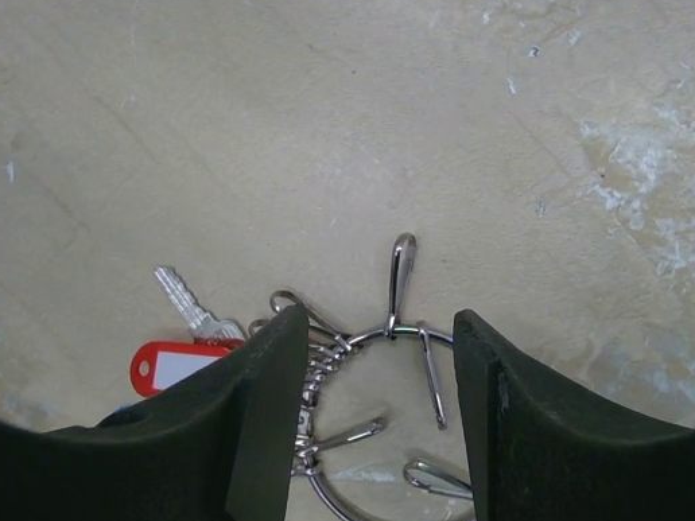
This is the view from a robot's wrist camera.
> what depth is the spot at pixel (336, 61) at
196 mm
> So is the spot at pixel (643, 233) further from the camera than 70 mm, would you say? Return a boolean.
True
> How much distance separates the camera from the spot at pixel (352, 116)?
196 mm
> How far does the camera sit from the spot at pixel (387, 327)?
194 mm
> Would you say the spot at pixel (154, 45) lies more than 440 mm from where the camera is? Return a boolean.
False
> Compute the depth of the spot at pixel (212, 341) in camera coordinates.
214 mm
> Determine the distance from the spot at pixel (643, 233) to the spot at pixel (362, 327).
104 mm
